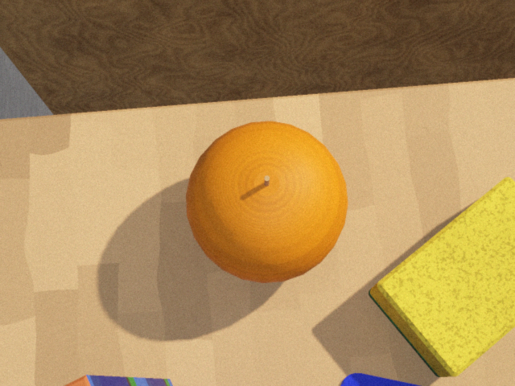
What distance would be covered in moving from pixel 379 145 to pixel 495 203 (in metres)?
0.08

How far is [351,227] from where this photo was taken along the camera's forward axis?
444 millimetres

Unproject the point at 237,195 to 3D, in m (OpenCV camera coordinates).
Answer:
(-0.009, 0.001, 0.372)

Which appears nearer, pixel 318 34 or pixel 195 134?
pixel 195 134

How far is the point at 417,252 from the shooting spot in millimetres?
403

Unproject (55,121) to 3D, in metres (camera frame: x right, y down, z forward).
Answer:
(-0.117, -0.042, 0.460)

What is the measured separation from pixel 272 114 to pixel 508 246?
150mm

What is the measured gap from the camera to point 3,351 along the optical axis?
0.43m

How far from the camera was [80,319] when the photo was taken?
433 millimetres

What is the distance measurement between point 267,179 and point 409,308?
0.10 metres

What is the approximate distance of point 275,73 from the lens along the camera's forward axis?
83.3cm

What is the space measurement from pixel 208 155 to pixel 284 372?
12.6 cm

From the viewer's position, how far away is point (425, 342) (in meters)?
0.39

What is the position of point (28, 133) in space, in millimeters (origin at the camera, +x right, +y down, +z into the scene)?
(-132, -34, 459)

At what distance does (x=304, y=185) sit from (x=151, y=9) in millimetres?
352

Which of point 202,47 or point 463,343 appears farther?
point 202,47

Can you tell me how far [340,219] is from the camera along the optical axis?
390mm

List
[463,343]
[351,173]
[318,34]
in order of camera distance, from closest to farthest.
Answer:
[463,343]
[351,173]
[318,34]

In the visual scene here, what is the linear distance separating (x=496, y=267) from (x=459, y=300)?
0.03m

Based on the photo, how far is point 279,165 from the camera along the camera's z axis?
37.5 centimetres

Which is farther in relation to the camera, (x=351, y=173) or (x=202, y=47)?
(x=202, y=47)

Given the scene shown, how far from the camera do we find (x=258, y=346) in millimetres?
429

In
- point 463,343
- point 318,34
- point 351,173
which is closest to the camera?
point 463,343
